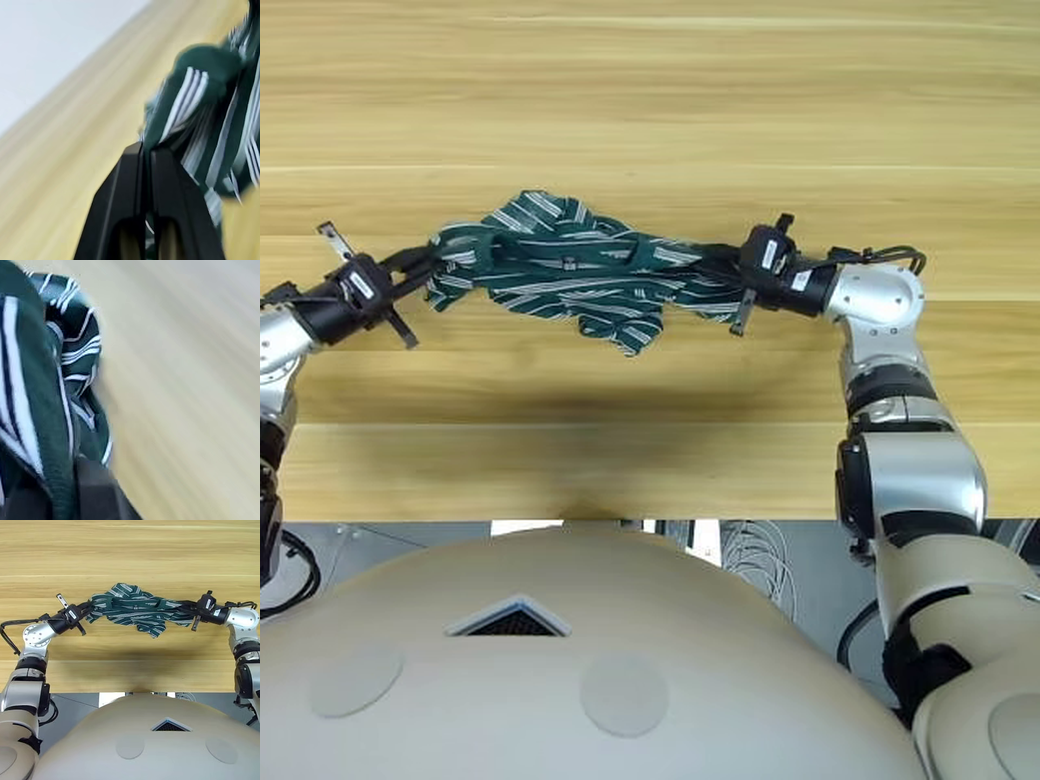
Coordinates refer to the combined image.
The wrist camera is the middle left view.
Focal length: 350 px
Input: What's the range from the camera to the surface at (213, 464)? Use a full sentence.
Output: The distance between the lens and the surface at (213, 464) is 214 millimetres.
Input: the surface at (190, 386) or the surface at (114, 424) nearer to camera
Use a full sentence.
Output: Checking the surface at (190, 386) against the surface at (114, 424), the one with less depth is the surface at (114, 424).
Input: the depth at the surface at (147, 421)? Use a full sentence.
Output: In camera coordinates, the surface at (147, 421) has a depth of 225 millimetres.
